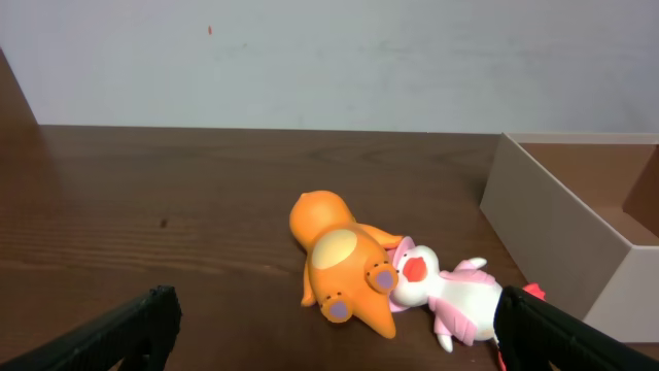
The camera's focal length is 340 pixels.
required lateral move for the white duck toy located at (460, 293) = Right.
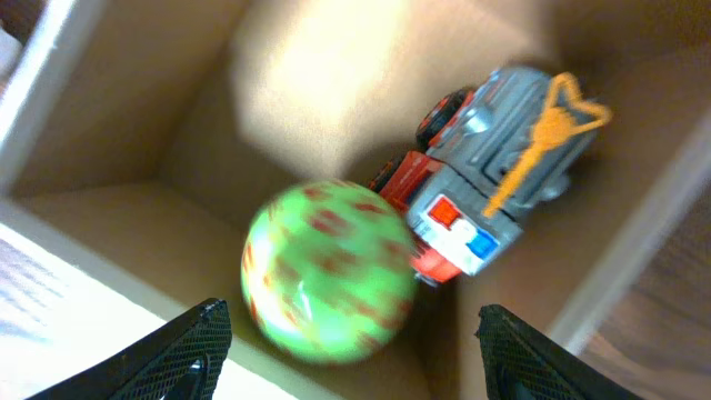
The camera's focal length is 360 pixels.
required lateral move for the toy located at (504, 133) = Right.
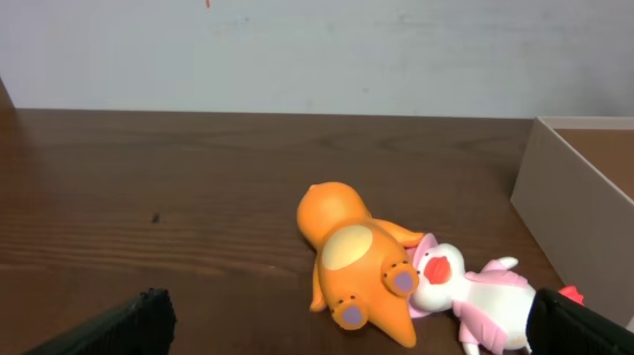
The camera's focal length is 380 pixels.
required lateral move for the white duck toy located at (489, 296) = Right.
